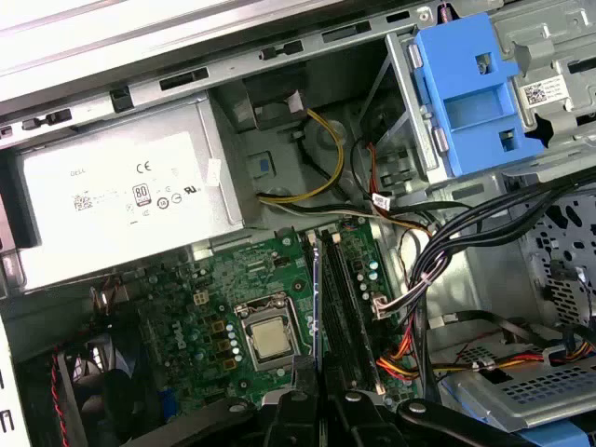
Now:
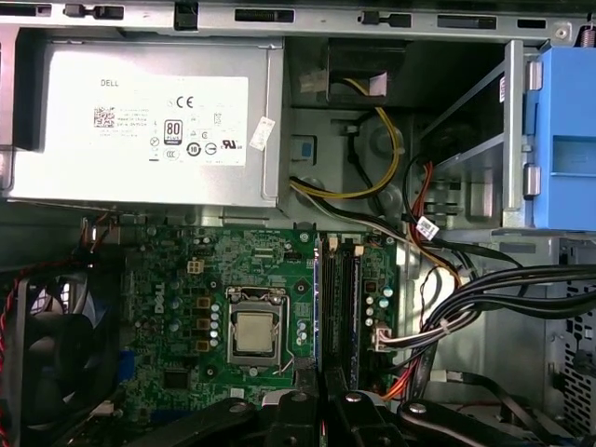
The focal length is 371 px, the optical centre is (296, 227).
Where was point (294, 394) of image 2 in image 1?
on the gripper
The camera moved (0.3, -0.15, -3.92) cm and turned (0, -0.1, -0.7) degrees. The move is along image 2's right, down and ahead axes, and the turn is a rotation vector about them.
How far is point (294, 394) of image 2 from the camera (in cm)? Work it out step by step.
In image 1: it moves with the camera, so can't triangulate
Depth by eye ≈ 11.5 cm
